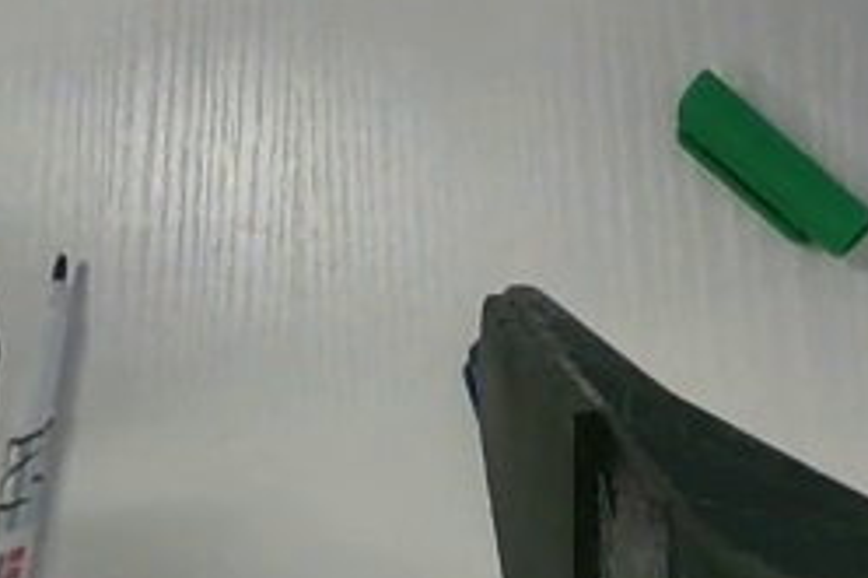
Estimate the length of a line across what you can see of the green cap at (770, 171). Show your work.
Physical span ≈ 4.2 cm
Endpoints: (682, 96), (855, 244)
Apparent span = √((855 − 682)² + (244 − 96)²) = 228 px
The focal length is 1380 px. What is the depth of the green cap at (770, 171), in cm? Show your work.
Depth = focal length × physical span ÷ apparent span = 1380 × 4.2 ÷ 228 = 25.4 cm
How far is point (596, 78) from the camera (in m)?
0.282
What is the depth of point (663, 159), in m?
0.273
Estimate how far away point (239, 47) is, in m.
0.323
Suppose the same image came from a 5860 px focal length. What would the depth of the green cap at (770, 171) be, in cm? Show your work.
Depth = focal length × physical span ÷ apparent span = 5860 × 4.2 ÷ 228 = 107.9 cm
